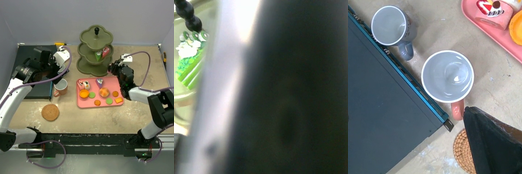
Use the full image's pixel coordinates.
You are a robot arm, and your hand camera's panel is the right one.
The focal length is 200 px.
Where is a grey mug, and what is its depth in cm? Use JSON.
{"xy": [391, 25], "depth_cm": 35.6}
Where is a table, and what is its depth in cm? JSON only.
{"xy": [516, 104], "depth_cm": 36.8}
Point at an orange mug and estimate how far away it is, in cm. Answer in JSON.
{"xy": [448, 76], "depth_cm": 35.1}
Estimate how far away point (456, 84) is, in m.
0.375
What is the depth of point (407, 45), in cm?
37.9
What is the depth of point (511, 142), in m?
0.080
